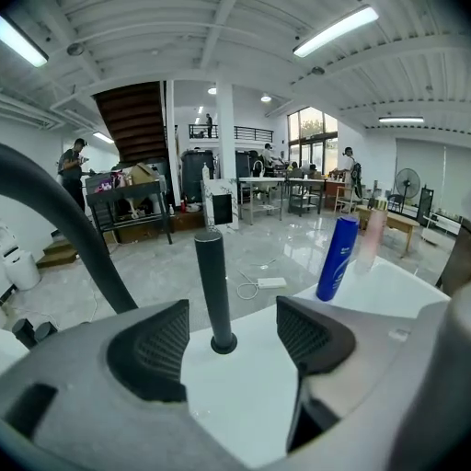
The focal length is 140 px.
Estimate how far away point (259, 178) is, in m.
2.230
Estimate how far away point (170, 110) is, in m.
1.813
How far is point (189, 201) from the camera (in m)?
2.416
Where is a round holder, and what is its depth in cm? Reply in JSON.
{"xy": [224, 347], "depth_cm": 18.7}
